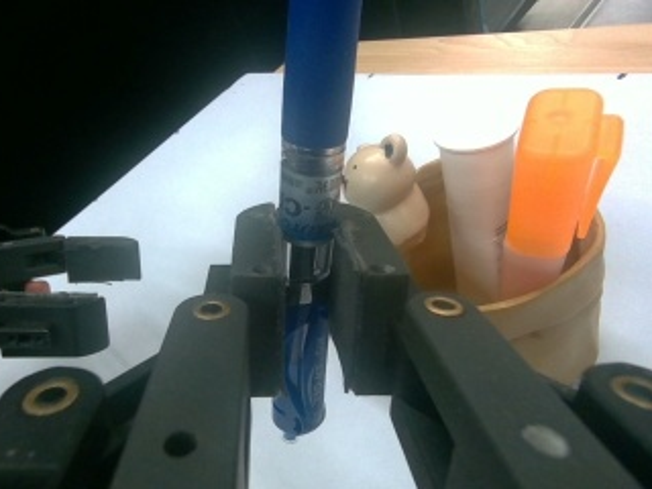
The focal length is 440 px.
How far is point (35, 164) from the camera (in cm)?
77.3
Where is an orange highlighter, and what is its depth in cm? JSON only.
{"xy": [569, 145], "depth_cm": 9.4}
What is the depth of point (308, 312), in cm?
9.4
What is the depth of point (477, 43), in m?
0.420
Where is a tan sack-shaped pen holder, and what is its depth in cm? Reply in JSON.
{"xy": [545, 320], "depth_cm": 12.9}
